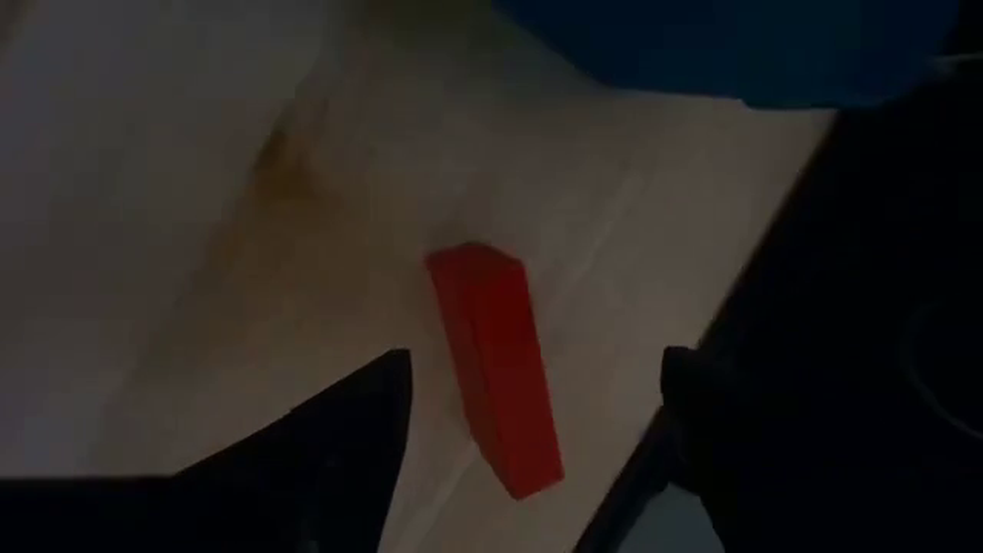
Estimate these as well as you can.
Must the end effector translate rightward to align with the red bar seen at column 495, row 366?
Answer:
no
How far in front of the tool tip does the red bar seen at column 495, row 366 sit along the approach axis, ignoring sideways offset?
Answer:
8 mm
